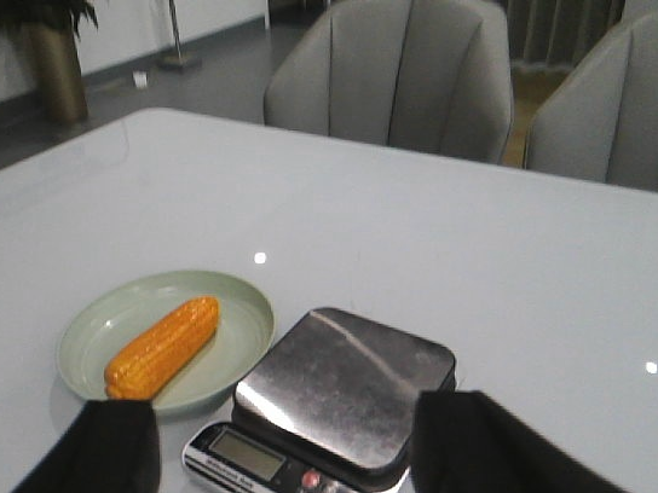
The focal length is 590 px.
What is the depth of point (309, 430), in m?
0.418
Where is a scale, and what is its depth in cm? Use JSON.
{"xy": [307, 452], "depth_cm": 41.6}
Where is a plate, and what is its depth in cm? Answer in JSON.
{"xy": [120, 314], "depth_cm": 59.9}
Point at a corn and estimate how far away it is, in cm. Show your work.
Position in the image: (149, 361)
Edges: (146, 331), (181, 366)
Apparent size = √((181 - 146)² + (366 - 331)²) = 49 px
Real size ≈ 4.2 cm
Distance from the camera = focal length · real size / apparent size = 590 · 4.2 / 49 = 50.6 cm
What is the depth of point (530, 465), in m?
0.083
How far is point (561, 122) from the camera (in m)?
0.980
